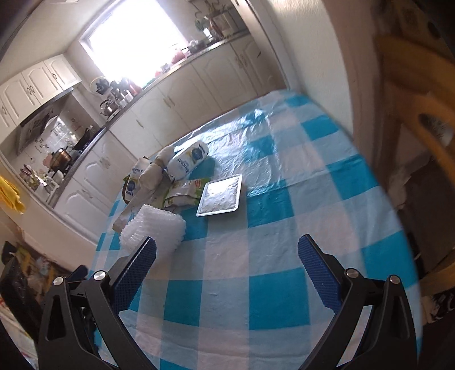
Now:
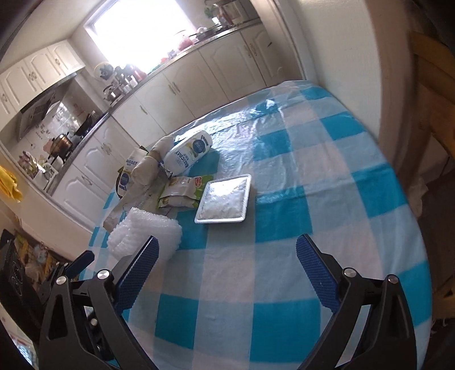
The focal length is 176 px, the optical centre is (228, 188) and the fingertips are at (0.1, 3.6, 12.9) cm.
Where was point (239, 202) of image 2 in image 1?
[233, 196]
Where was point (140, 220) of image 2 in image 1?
[151, 213]
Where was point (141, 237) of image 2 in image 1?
[152, 228]
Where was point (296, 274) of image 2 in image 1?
[283, 249]
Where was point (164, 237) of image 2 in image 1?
[170, 230]
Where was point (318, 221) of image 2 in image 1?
[299, 206]
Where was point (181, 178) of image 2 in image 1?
[183, 181]
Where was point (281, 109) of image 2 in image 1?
[268, 117]
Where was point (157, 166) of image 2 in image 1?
[161, 173]
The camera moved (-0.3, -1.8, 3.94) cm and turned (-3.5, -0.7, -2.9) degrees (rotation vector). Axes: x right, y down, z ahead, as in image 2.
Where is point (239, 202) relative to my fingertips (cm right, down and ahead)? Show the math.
In image 1: (233, 196)
Lens distortion: small
Without the rotation = (233, 196) rotated by (3.5, 0.7, 2.9) degrees = (235, 186)
Shift in y = 186 - 202 = -16 px
Pixels from centre = 186 - 188 = -2 px
Depth = (focal length * move down - pixels from centre * move ahead) / shift = (176 * (-1.8) - (-2) * 3.94) / (-16) = (-316.8 - (-7.88)) / (-16) = -308.92 / (-16) = 19.3 cm
Right of the camera = (x - centre x) * depth / focal length = (239 - 228) * 19.3 / 176 = 1.2 cm
Down from the camera = (y - centre y) * depth / focal length = (202 - 188) * 19.3 / 176 = 1.5 cm
From the fingertips = (right, down, depth) - fingertips = (1.2, 1.5, 19.3) - (0.1, 3.6, 12.9) = (1.1, -2.1, 6.4) cm
Between the fingers? no
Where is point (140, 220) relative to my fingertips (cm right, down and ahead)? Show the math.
In image 1: (151, 213)
Lens distortion: large, but it has little effect on this depth
Without the rotation = (151, 213) rotated by (3.5, 0.7, 2.9) degrees = (153, 198)
Shift in y = 198 - 220 = -22 px
Pixels from centre = 198 - 188 = 10 px
Depth = (focal length * move down - pixels from centre * move ahead) / shift = (176 * (-1.8) - 10 * 3.94) / (-22) = (-316.8 - 39.4) / (-22) = -356.2 / (-22) = 16.2 cm
Right of the camera ≈ -9.1 cm
Down from the camera ≈ 3.2 cm
From the fingertips = (right, down, depth) - fingertips = (-9.1, 3.2, 16.2) - (0.1, 3.6, 12.9) = (-9.2, -0.4, 3.3) cm
Between the fingers? no
